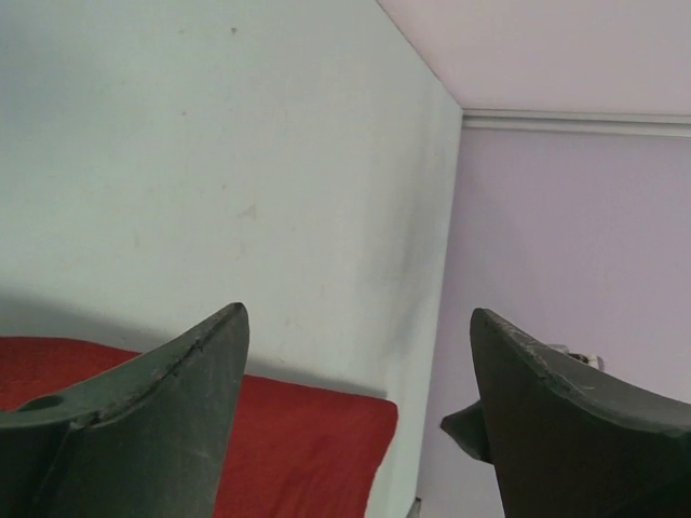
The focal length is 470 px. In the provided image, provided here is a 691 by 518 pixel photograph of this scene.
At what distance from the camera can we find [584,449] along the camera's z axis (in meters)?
0.071

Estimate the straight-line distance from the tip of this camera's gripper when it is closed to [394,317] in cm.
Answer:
41.3

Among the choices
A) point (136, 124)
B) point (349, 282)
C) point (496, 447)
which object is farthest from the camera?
point (349, 282)

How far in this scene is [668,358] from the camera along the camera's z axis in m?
0.701

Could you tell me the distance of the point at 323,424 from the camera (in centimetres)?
38.5

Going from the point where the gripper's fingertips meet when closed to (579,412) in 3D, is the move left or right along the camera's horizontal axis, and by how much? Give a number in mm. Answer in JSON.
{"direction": "right", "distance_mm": 33}

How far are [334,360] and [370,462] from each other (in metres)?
0.204

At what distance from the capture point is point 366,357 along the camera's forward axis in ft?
1.573

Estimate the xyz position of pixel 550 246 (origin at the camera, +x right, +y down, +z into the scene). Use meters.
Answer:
(0.341, -0.021, 0.756)

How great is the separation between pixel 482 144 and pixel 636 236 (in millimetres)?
286

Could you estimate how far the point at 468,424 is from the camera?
1.701ft

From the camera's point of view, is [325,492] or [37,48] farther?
[325,492]

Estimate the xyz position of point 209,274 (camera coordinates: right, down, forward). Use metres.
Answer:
(-0.068, 0.008, 0.237)

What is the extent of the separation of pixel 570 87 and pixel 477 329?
558 mm

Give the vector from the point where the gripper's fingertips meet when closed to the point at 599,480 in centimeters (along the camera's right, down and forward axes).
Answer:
(3.3, 1.4, -8.3)

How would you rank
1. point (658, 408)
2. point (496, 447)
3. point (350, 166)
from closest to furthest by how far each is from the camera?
1. point (658, 408)
2. point (496, 447)
3. point (350, 166)

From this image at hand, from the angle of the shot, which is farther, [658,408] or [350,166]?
[350,166]

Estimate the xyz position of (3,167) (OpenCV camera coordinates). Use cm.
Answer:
(-10.3, -2.7, 14.3)

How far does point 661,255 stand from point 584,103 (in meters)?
0.269

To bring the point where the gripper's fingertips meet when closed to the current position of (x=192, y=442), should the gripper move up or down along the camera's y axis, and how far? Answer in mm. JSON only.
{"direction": "down", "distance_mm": 21}

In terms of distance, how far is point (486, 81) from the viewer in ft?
1.913

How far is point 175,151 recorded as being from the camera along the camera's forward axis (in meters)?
0.204

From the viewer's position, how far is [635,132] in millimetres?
684

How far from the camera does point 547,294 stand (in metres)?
0.764

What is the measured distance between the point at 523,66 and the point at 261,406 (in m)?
0.462

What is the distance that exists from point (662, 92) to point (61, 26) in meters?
0.645

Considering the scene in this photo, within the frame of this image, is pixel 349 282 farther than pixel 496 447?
Yes
